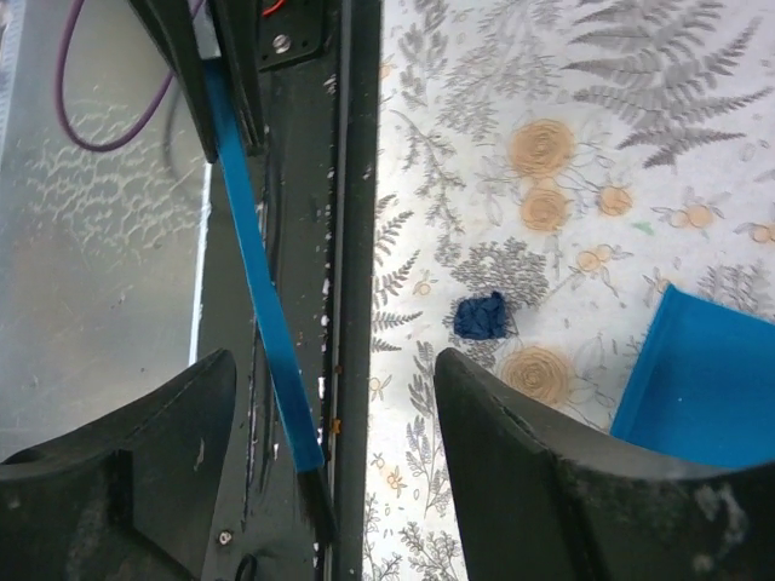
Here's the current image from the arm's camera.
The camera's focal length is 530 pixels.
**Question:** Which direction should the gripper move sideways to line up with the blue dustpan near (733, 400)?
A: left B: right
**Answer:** B

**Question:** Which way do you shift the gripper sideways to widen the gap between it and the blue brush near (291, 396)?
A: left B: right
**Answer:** B

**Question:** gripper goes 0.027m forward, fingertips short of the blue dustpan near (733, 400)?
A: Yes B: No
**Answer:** A

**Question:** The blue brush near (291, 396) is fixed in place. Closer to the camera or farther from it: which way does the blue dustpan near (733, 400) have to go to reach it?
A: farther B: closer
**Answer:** B

